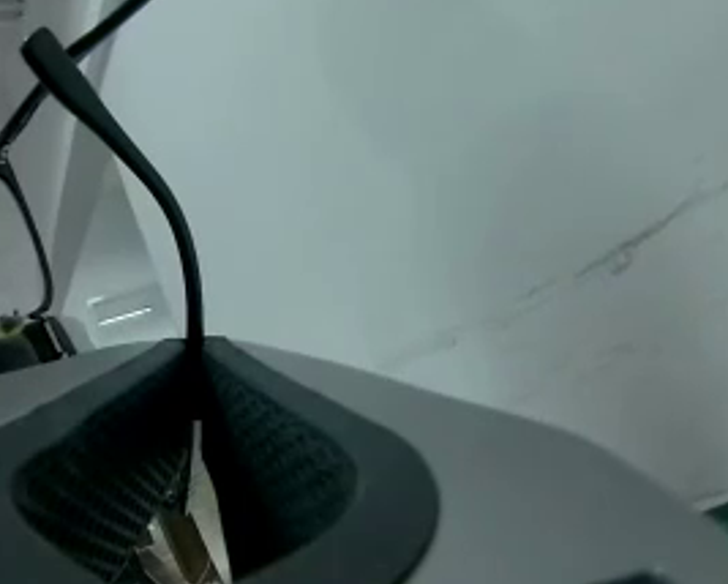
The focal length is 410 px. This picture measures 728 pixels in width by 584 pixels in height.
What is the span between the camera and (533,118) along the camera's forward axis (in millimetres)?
405

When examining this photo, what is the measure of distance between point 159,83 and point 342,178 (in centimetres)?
56.9

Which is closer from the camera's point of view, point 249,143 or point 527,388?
point 527,388

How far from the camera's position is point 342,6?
1.515 ft

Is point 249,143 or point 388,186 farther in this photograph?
point 249,143

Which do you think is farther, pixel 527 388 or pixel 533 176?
pixel 527 388

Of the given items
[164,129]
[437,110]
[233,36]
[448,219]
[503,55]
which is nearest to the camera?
[503,55]

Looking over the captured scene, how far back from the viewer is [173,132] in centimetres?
80.5

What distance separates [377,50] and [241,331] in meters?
0.616

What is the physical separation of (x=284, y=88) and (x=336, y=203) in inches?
7.61

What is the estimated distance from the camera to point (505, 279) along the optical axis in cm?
49.1

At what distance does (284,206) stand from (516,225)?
1.169 ft

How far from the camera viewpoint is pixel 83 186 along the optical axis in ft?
5.024

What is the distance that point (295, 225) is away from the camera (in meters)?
0.658

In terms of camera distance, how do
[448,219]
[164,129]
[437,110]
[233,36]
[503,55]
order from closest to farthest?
[503,55], [437,110], [448,219], [233,36], [164,129]

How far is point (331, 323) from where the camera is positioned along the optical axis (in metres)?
0.684

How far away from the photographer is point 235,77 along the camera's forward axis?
62.4 cm

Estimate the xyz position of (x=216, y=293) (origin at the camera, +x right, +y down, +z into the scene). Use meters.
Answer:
(-0.311, 0.014, 0.883)

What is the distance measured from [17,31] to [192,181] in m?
2.185

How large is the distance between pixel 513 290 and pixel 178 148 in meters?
0.717

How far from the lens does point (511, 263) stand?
1.571 feet

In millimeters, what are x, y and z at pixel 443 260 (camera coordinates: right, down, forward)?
(94, -35, 529)

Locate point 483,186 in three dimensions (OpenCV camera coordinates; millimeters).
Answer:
(133, -106, 464)
